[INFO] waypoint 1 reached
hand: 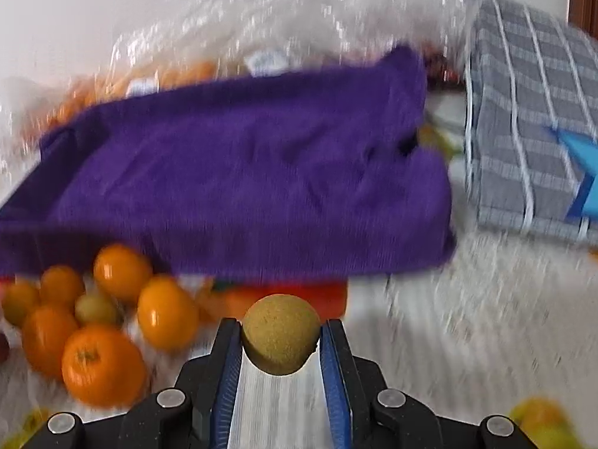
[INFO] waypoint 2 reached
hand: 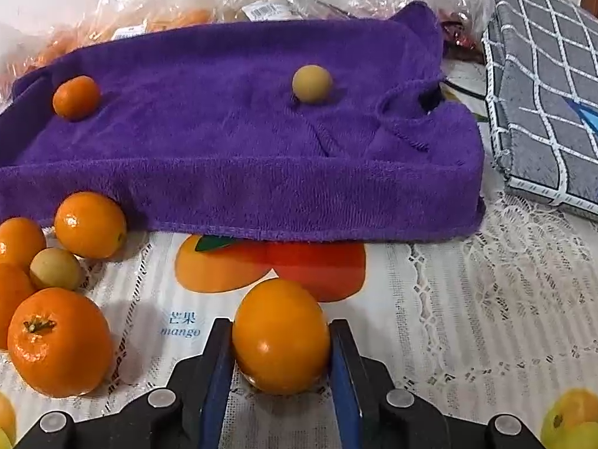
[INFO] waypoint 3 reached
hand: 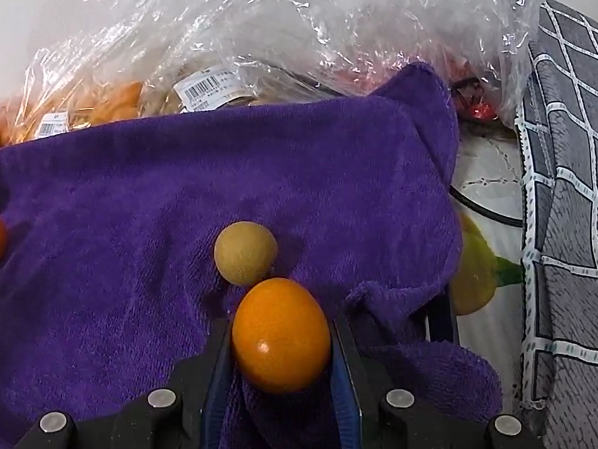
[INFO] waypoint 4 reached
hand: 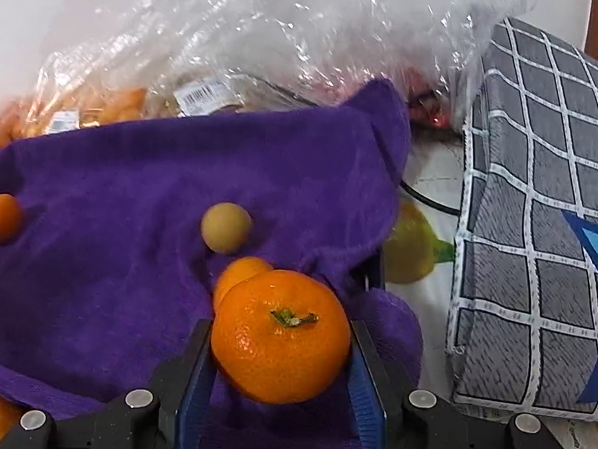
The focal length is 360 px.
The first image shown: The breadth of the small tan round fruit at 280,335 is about 2.6 cm.
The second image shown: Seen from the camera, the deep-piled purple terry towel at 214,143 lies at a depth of 20.8 cm.
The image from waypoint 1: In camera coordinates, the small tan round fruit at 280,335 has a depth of 11.1 cm.
